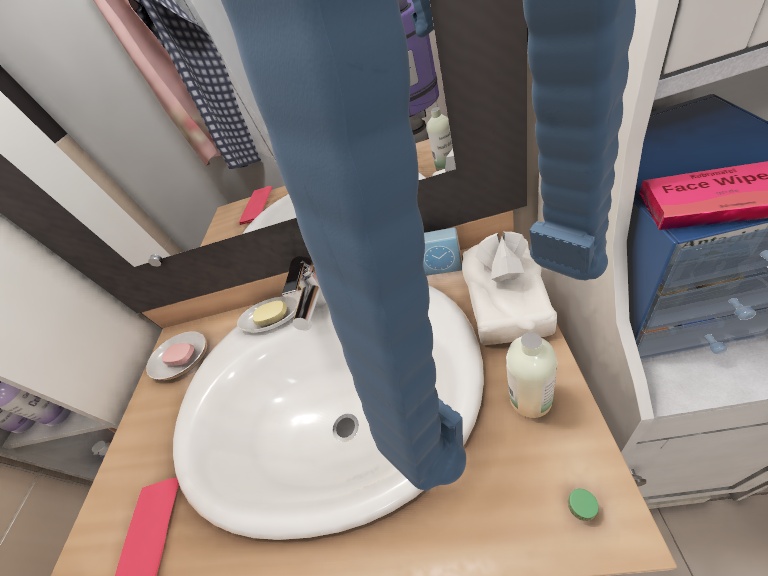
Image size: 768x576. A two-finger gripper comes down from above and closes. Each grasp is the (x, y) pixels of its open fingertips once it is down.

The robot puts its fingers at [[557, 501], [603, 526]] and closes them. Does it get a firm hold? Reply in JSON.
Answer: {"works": true}

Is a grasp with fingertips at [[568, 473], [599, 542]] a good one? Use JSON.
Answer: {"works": true}

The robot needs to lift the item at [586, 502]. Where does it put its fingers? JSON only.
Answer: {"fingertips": [[560, 489], [605, 524]]}

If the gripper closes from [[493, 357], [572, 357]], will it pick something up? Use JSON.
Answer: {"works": true}

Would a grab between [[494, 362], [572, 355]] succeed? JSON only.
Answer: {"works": true}

